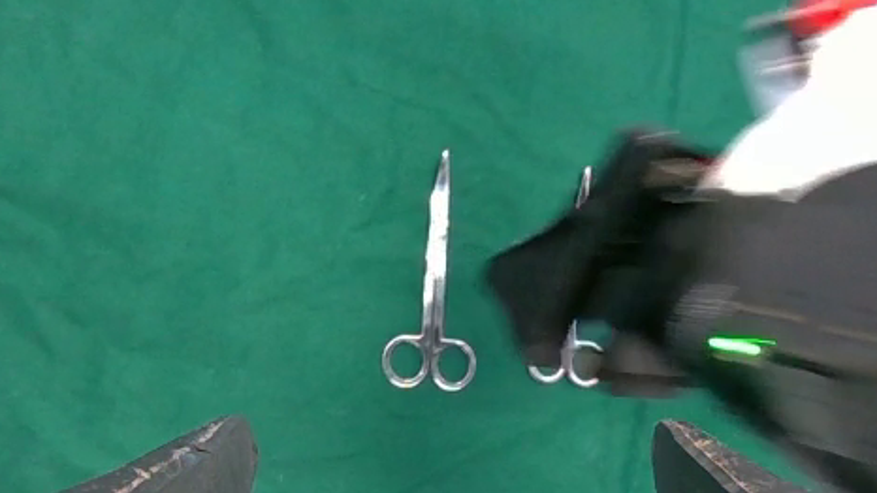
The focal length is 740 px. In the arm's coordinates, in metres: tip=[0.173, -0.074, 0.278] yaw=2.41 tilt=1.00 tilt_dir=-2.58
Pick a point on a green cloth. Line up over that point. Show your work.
Green cloth: at (179, 110)
Going straight down, the gripper lands at: (272, 410)
Offset right in the picture ≈ -0.051 m
Offset up in the picture ≈ 0.156 m
Picture right, in the arm's axes = (cos(yaw), sin(yaw)) = (cos(2.41), sin(2.41)) = (-0.744, 0.668)
Picture up, in the arm's axes = (-sin(yaw), cos(yaw)) = (-0.668, -0.744)
Move = offset right × picture right + offset up × picture up = -0.051 × (-0.744, 0.668) + 0.156 × (-0.668, -0.744) = (-0.066, -0.150) m
New position = tip + move = (0.173, -0.074) + (-0.066, -0.150) = (0.107, -0.224) m
Distance to move = √((-0.066)² + (-0.150)²) = 0.164 m
Lined up to begin with (within 0.02 m)? 0.164 ≥ 0.02, so no
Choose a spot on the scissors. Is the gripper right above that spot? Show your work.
Scissors: at (430, 341)
Going straight down, the gripper lands at: (272, 410)
Offset right in the picture ≈ 0.088 m
Offset up in the picture ≈ 0.038 m
Picture right, in the arm's axes = (cos(yaw), sin(yaw)) = (cos(2.41), sin(2.41)) = (-0.744, 0.668)
Picture up, in the arm's axes = (-sin(yaw), cos(yaw)) = (-0.668, -0.744)
Move = offset right × picture right + offset up × picture up = 0.088 × (-0.744, 0.668) + 0.038 × (-0.668, -0.744) = (-0.091, 0.031) m
New position = tip + move = (0.173, -0.074) + (-0.091, 0.031) = (0.082, -0.043) m
Distance to move = √((-0.091)² + 0.031²) = 0.096 m
Lined up (within 0.02 m)? 0.096 ≥ 0.02, so no
